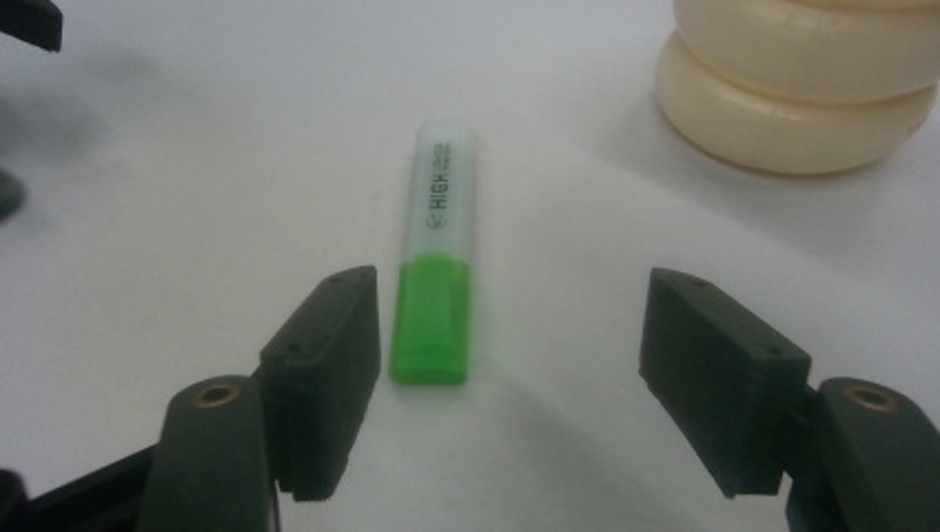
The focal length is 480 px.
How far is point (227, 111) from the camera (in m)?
0.251
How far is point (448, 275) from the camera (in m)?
0.164
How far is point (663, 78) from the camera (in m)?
0.209
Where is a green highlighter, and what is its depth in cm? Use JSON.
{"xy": [433, 313], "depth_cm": 15.6}
